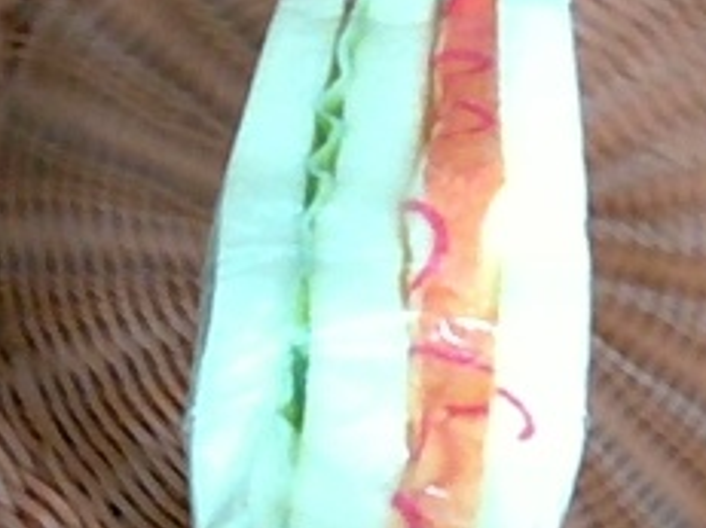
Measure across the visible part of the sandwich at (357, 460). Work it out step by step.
True span: about 4.4 cm
Edges: (191, 460), (579, 460)
Span in pixels = 579 - 191 = 388 px
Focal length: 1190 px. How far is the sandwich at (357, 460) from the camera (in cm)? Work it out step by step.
Depth = focal length * true span / span in pixels = 1190 * 4.4 / 388 = 13.5 cm
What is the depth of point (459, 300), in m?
0.14
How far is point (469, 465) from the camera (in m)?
0.13
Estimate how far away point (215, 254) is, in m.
0.15
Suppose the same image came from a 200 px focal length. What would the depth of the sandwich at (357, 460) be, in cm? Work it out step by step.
Depth = focal length * true span / span in pixels = 200 * 4.4 / 388 = 2.3 cm
